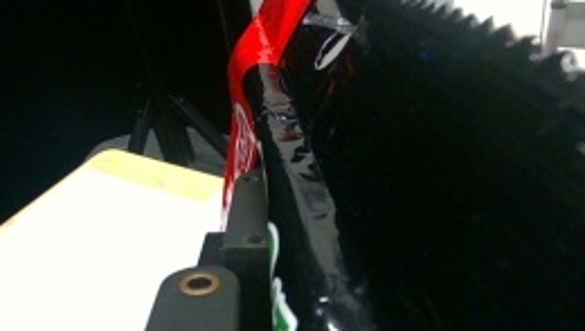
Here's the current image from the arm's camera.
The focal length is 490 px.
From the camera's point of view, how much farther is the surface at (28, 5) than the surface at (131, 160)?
42 centimeters
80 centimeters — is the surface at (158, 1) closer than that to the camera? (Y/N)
N
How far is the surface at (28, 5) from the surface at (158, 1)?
50 centimeters
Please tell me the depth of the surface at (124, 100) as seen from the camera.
138 centimeters
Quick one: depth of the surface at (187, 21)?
153 centimeters
